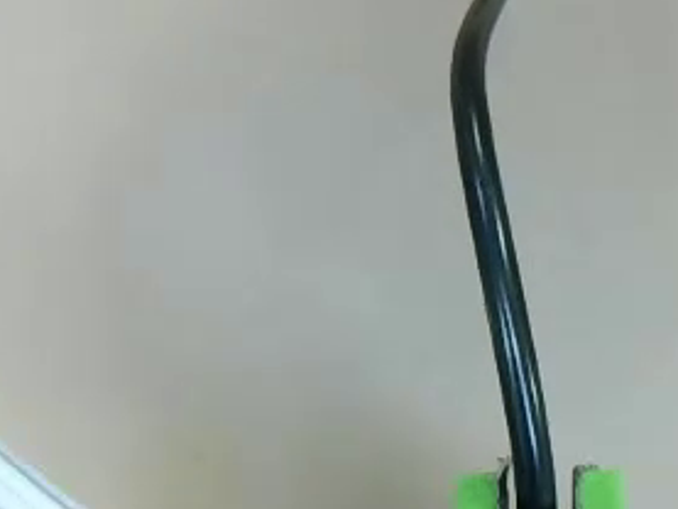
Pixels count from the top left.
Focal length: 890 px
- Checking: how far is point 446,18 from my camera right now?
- 0.346 m
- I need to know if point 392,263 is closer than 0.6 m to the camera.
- yep
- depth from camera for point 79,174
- 0.343 m
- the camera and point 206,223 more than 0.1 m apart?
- yep
